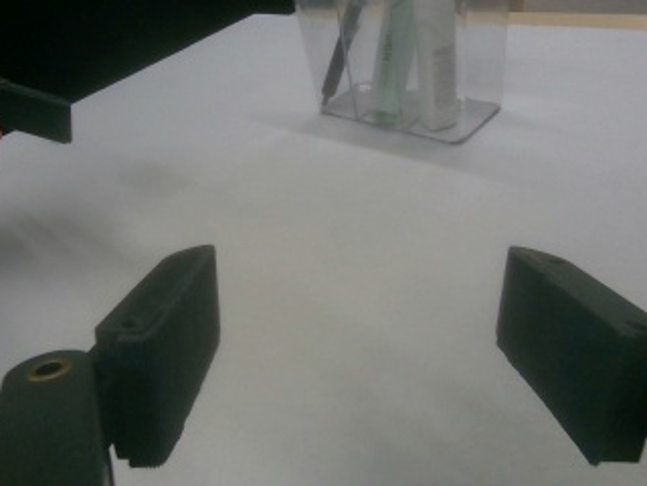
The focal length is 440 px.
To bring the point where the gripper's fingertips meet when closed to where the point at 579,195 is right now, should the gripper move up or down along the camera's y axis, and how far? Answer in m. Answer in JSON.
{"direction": "up", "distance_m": 0.031}

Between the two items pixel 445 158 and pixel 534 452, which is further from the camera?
pixel 445 158

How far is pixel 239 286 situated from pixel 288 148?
132mm

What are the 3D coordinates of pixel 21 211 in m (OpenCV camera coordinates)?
(-0.229, -0.024, 0.328)

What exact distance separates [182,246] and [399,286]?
131 millimetres

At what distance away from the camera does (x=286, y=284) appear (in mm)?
220

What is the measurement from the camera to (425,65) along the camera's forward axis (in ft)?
0.842

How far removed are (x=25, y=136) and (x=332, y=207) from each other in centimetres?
37.0

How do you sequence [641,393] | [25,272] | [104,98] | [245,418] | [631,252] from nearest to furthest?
[641,393] → [245,418] → [631,252] → [25,272] → [104,98]

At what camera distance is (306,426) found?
0.163 m

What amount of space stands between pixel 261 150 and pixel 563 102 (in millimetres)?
210

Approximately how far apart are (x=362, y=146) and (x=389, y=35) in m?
0.072

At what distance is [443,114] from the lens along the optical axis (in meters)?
0.271

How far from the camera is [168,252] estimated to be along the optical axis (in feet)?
0.844

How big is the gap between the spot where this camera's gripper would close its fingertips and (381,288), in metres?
0.096

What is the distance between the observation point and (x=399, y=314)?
0.632 feet

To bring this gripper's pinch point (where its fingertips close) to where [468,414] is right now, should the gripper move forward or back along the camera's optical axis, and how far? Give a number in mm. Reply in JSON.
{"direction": "forward", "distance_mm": 43}

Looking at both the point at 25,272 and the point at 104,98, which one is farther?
the point at 104,98

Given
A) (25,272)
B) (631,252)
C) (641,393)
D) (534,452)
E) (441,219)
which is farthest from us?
(25,272)

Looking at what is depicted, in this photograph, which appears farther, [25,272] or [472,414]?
[25,272]

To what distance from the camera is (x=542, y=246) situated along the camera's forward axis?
0.673 feet

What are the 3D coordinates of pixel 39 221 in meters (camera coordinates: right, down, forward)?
(-0.204, -0.015, 0.312)

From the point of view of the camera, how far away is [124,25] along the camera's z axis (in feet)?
2.769

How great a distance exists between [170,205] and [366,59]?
0.528 feet

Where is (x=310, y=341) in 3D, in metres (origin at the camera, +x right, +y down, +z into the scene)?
(-0.006, 0.043, 0.192)

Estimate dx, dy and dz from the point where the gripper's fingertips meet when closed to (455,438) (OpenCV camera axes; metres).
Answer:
(0.038, 0.060, 0.037)

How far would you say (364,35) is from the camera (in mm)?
272
